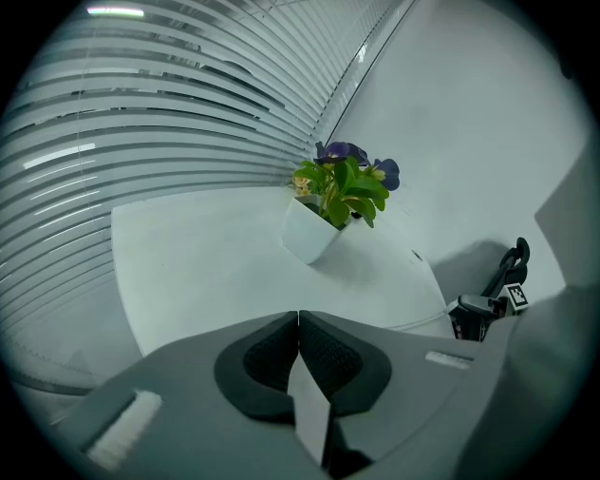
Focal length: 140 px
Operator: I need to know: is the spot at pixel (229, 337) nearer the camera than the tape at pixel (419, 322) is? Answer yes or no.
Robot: Yes.
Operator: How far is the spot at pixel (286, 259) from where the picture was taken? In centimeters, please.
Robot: 17.6 centimeters.
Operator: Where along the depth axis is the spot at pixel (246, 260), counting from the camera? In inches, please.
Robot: 5.8 inches.
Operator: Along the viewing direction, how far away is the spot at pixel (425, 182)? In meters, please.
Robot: 0.493 meters.
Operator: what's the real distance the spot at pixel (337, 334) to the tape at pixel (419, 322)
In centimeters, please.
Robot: 24.5 centimeters.
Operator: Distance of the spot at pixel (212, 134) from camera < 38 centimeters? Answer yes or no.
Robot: Yes.
